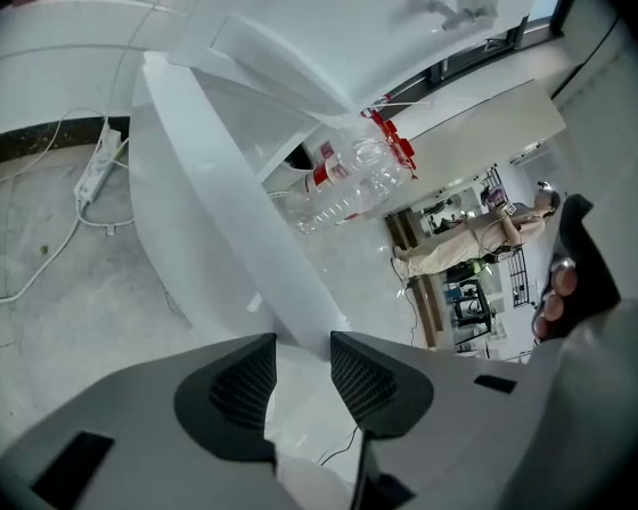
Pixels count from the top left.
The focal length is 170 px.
Who's closer to the camera, point (384, 156) or point (321, 188)? Answer: point (384, 156)
Who's closer to the camera, point (195, 344) or point (415, 312)? Answer: point (195, 344)
Who's closer to the camera, point (356, 150) or point (364, 229)? Answer: point (356, 150)
How far is point (356, 150) away from point (415, 312) in cm? Number only. Answer: 187.7
How far from the camera would you say point (405, 295) is in cm? Number only. Answer: 161.5
